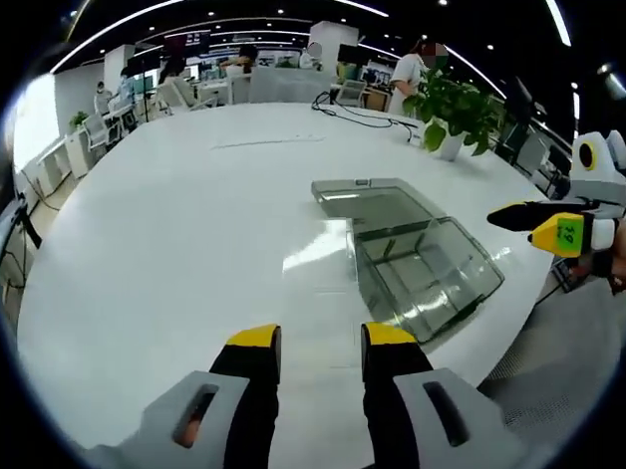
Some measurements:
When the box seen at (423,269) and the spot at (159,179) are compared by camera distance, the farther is the spot at (159,179).
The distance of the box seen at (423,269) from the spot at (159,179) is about 45.5 cm.
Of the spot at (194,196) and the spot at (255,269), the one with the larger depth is the spot at (194,196).
